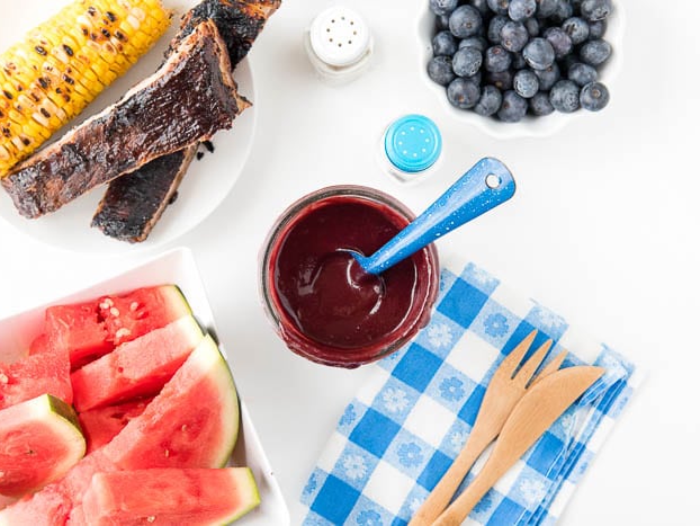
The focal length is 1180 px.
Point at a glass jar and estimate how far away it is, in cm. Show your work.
Pixel: (340, 301)
Opposite edges: (306, 195), (380, 357)
Apparent size = sqrt((380 - 306)^2 + (357 - 195)^2) = 178 px
Actual size: about 8.7 cm
Distance from the camera = focal length * actual size / apparent size = 1180 * 8.7 / 178 = 57.7 cm
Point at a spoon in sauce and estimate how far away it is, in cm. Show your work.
Pixel: (446, 213)
Opposite edges: (364, 269), (508, 170)
Apparent size = sqrt((508 - 364)^2 + (269 - 170)^2) = 175 px
Actual size: about 7.4 cm
Distance from the camera = focal length * actual size / apparent size = 1180 * 7.4 / 175 = 49.9 cm
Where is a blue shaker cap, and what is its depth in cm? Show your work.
Pixel: (413, 143)
Opposite edges: (396, 168), (428, 117)
Apparent size = sqrt((428 - 396)^2 + (168 - 117)^2) = 60 px
Actual size: about 3.2 cm
Distance from the camera = focal length * actual size / apparent size = 1180 * 3.2 / 60 = 62.9 cm
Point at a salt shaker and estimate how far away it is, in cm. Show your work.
Pixel: (339, 45)
Opposite edges: (335, 6), (342, 83)
Apparent size = sqrt((342 - 335)^2 + (83 - 6)^2) = 77 px
Actual size: about 4.2 cm
Distance from the camera = focal length * actual size / apparent size = 1180 * 4.2 / 77 = 64.4 cm
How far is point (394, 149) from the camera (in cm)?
63.0
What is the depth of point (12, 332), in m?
0.59
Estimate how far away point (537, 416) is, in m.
0.63
